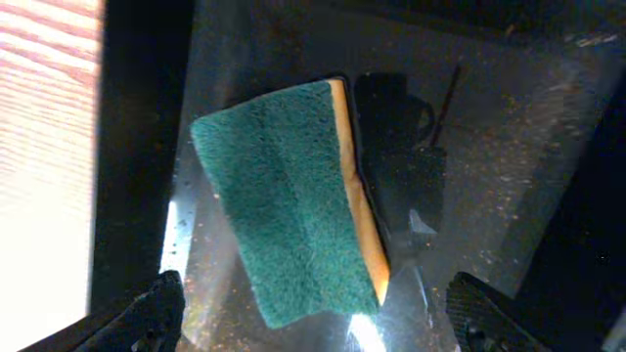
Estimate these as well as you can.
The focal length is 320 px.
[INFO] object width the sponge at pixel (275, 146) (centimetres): 5
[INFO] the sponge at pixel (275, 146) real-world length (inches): 3
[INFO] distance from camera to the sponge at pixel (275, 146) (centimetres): 11
